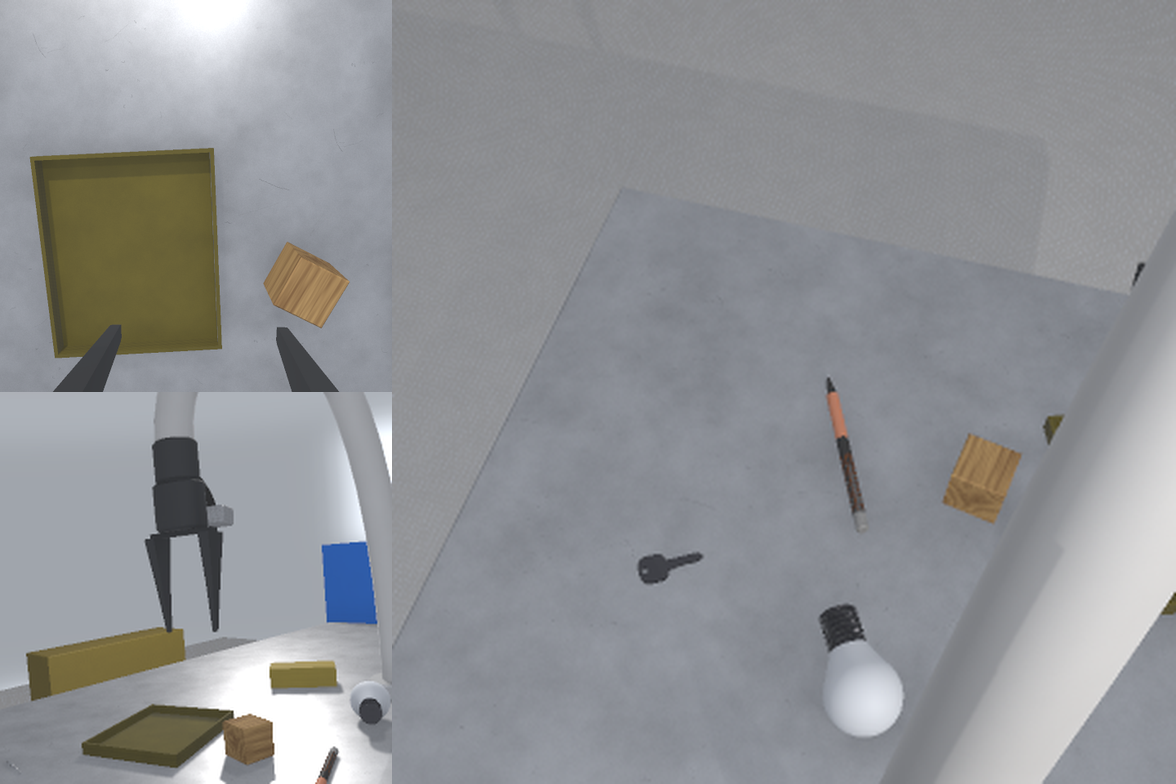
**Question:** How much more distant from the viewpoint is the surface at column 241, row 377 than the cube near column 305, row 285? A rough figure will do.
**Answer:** Around 6 centimetres.

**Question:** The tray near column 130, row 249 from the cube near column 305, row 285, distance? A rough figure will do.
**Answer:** Around 13 centimetres.

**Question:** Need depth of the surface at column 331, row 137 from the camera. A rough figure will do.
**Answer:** Around 26 centimetres.

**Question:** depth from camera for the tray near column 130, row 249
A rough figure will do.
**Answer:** Around 27 centimetres.

